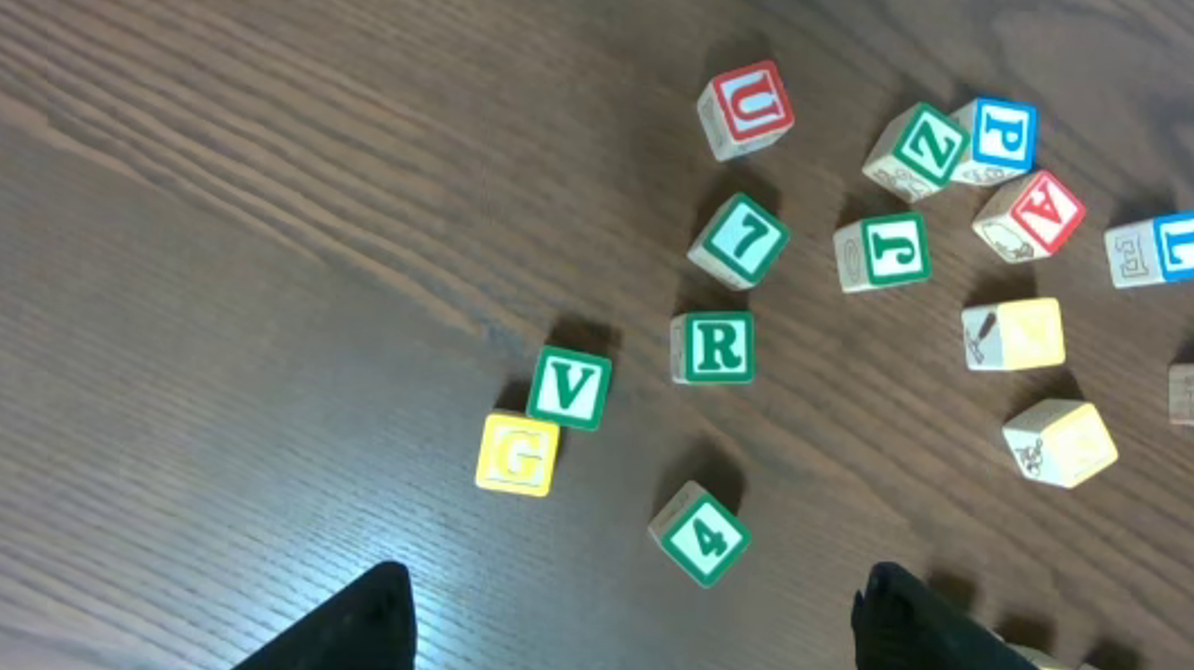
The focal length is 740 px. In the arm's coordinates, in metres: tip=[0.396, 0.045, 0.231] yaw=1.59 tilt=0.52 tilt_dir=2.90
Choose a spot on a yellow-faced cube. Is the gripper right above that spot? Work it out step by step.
Yellow-faced cube: at (522, 438)
Going straight down, the gripper lands at: (550, 451)
Offset right in the image ≈ -0.012 m
Offset up in the image ≈ 0.005 m
Image right, in the arm's axes = (cos(yaw), sin(yaw)) = (cos(1.59), sin(1.59)) = (-0.019, 1.000)
Image up, in the arm's axes = (-sin(yaw), cos(yaw)) = (-1.000, -0.019)
Move = offset right × image right + offset up × image up = -0.012 × (-0.019, 1.000) + 0.005 × (-1.000, -0.019) = (-0.005, -0.012) m
Goal = tip + move = (0.396, 0.045) + (-0.005, -0.012) = (0.391, 0.033) m
Length of the move = √((-0.005)² + (-0.012)²) = 0.013 m
Lined up (within 0.02 m)? 0.013 < 0.02, so yes
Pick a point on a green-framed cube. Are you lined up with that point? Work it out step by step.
Green-framed cube: at (572, 375)
Going straight down, the gripper lands at: (550, 451)
Offset right in the image ≈ 0.009 m
Offset up in the image ≈ 0.031 m
Image right, in the arm's axes = (cos(yaw), sin(yaw)) = (cos(1.59), sin(1.59)) = (-0.019, 1.000)
Image up, in the arm's axes = (-sin(yaw), cos(yaw)) = (-1.000, -0.019)
Move = offset right × image right + offset up × image up = 0.009 × (-0.019, 1.000) + 0.031 × (-1.000, -0.019) = (-0.031, 0.008) m
Goal = tip + move = (0.396, 0.045) + (-0.031, 0.008) = (0.365, 0.053) m
Length of the move = √((-0.031)² + 0.008²) = 0.032 m
Lined up (within 0.02 m)? 0.032 ≥ 0.02, so no
